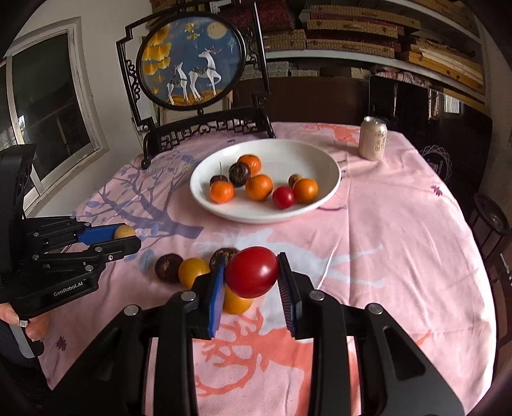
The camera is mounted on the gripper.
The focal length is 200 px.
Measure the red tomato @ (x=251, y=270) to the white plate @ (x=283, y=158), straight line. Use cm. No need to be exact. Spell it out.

thirty-four centimetres

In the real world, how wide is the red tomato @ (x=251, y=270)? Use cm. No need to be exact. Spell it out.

three centimetres

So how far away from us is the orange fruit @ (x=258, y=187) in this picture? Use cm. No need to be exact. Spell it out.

twenty-eight centimetres

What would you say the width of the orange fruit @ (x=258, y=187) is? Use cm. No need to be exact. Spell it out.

four centimetres

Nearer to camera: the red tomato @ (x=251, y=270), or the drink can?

the red tomato

